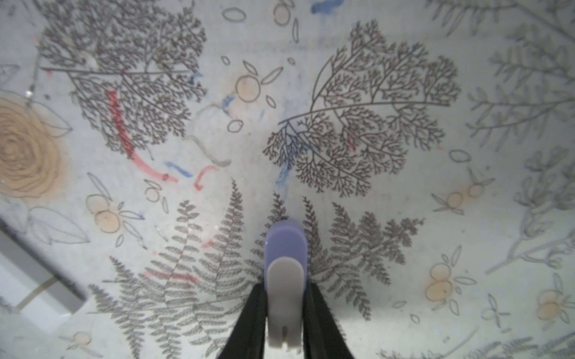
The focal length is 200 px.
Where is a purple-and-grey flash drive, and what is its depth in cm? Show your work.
Pixel: (284, 242)
Opposite edges: (285, 220), (285, 341)
Size in pixels = 341 - 220 = 121 px
Actual size ≈ 5.0 cm
Depth = focal length * actual size / size in pixels = 200 * 5.0 / 121 = 8.3 cm
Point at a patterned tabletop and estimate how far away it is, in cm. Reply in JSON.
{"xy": [434, 236], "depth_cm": 9.0}
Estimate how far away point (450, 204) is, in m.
0.09
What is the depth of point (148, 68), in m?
0.07
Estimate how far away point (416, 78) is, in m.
0.07
